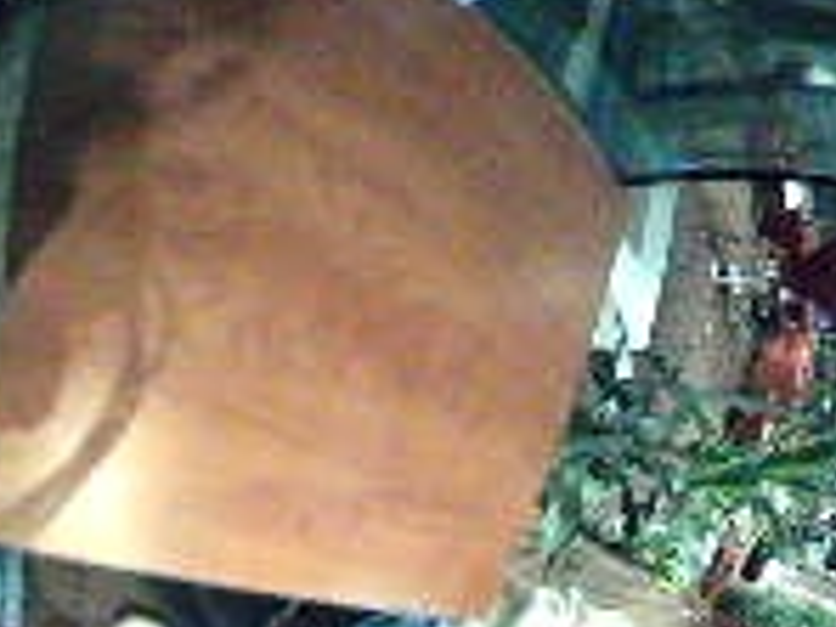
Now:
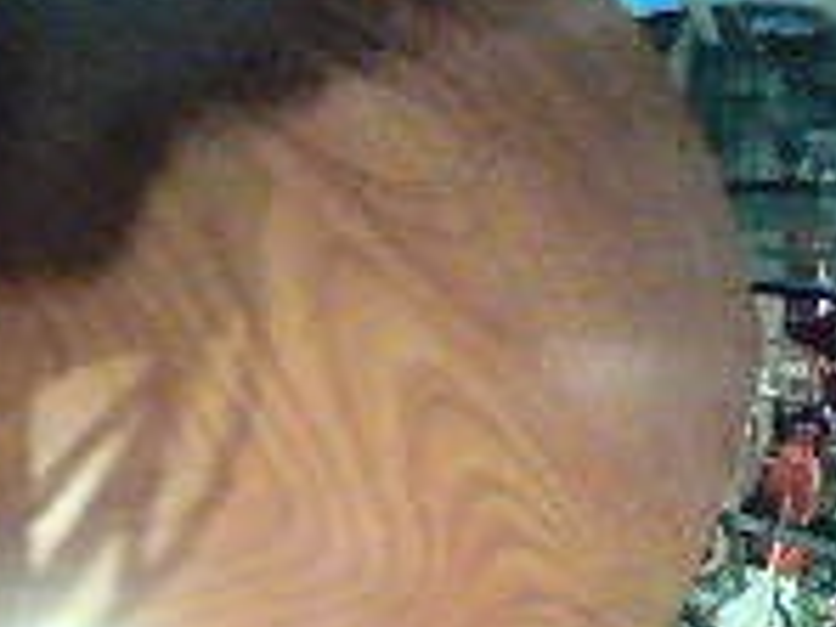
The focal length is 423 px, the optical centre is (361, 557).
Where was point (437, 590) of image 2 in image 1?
[382, 292]
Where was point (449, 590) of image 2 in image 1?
[387, 294]
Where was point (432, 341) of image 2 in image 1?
[363, 200]
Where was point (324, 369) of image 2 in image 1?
[328, 208]
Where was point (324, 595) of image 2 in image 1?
[336, 283]
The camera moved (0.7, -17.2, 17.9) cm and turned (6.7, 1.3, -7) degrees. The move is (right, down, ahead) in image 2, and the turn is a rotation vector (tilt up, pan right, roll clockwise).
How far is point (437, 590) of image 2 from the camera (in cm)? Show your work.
Match in image 1: (382, 292)
Lens distortion: too large to triangulate
Depth by eye ≈ 13.1 cm
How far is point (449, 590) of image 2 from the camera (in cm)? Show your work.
Match in image 1: (387, 294)
Lens distortion: too large to triangulate
Depth by eye ≈ 13.5 cm
